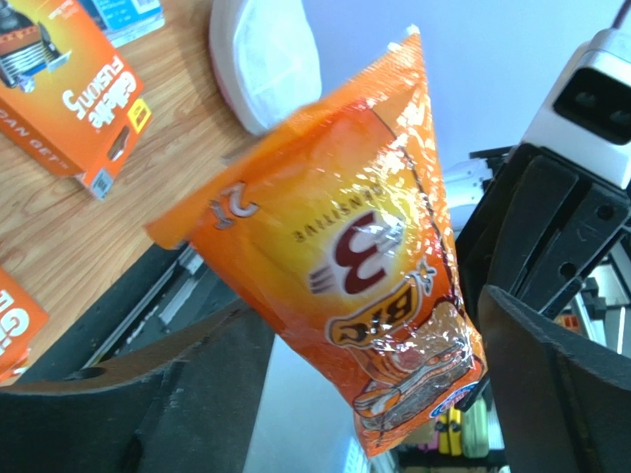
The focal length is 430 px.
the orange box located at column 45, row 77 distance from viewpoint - 25.7cm
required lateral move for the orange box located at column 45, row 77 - left
